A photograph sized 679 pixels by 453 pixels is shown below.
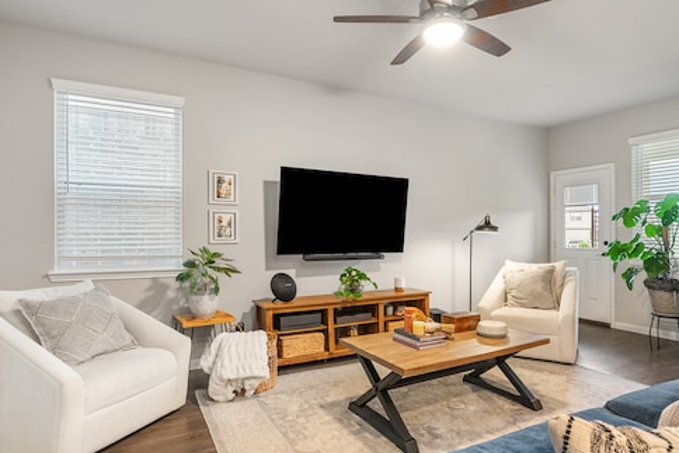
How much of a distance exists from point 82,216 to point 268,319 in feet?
5.43

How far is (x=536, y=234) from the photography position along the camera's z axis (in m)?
5.84

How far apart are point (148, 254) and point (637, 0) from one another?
13.3 ft

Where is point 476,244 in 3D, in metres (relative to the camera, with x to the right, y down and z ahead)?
(1.75, 0.24, 5.30)

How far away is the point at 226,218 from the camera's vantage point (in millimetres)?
3943

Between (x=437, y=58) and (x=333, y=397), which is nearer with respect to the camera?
(x=333, y=397)

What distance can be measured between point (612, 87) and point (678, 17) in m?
1.48

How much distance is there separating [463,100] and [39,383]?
4.46 meters

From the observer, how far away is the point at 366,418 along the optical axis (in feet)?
8.56

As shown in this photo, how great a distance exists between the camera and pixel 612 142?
5.13 metres

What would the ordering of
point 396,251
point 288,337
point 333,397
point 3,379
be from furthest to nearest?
1. point 396,251
2. point 288,337
3. point 333,397
4. point 3,379

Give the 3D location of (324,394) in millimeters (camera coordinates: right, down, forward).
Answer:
(-100, 1233, 3104)

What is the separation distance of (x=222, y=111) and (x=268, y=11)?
3.90 feet

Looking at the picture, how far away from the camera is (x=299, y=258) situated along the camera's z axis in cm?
424

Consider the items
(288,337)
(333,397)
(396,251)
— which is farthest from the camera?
(396,251)

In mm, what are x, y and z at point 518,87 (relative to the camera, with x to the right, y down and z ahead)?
(1877, -1450, 4355)

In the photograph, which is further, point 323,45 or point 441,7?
point 323,45

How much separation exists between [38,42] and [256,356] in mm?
2836

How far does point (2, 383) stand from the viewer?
229 cm

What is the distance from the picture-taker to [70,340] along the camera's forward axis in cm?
259

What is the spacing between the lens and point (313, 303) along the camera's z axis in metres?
3.77

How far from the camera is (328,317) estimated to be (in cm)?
383
